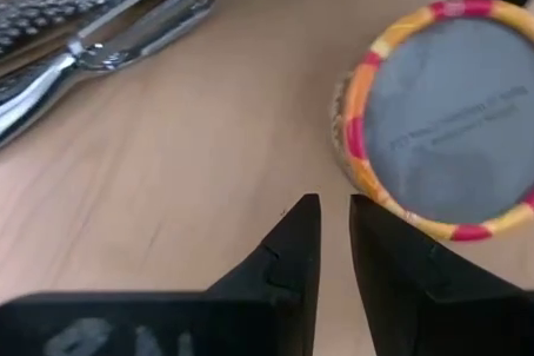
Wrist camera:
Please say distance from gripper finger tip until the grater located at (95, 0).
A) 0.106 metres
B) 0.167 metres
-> A
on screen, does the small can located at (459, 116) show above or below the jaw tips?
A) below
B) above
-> B
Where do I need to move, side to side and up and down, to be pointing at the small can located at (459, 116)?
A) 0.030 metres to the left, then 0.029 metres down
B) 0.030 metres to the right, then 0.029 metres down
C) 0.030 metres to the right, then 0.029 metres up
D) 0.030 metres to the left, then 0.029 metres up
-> C
